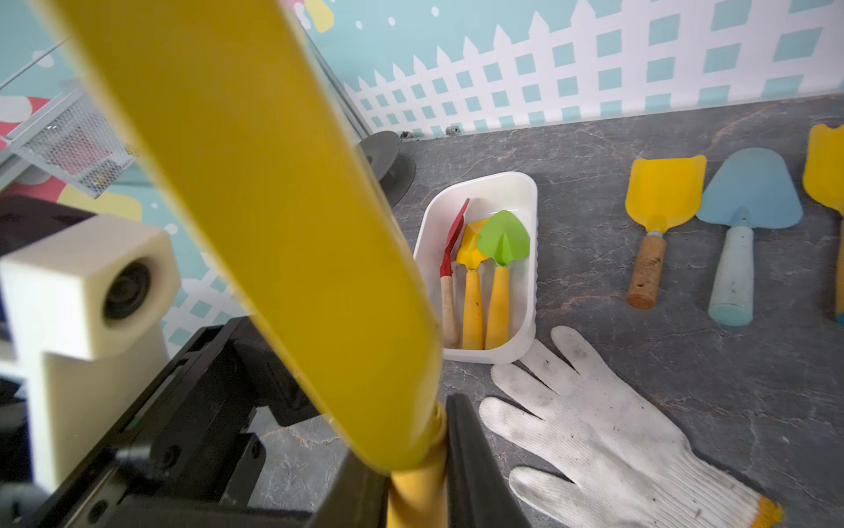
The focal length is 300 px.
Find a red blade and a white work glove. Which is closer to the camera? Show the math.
Red blade: at (455, 229), depth ≈ 43.4 cm
White work glove: at (596, 430), depth ≈ 27.2 cm
Comparison: 27.2 < 43.4
Closer to the camera: white work glove
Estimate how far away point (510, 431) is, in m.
0.30
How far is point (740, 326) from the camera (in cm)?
26.6
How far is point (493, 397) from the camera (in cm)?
32.8
